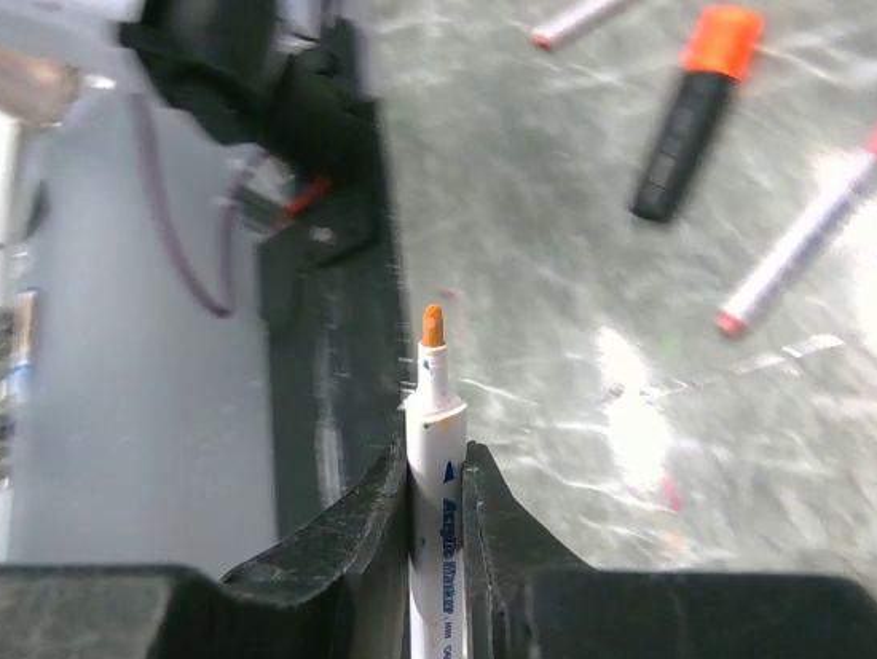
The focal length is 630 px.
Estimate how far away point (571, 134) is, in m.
0.354
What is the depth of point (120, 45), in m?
0.327
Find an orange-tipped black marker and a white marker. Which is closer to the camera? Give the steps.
Orange-tipped black marker: at (715, 63), depth: about 29.9 cm
White marker: at (436, 589), depth: about 14.7 cm
Depths: 14.7 < 29.9
Closer to the camera: white marker
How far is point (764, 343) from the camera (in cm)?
27.6
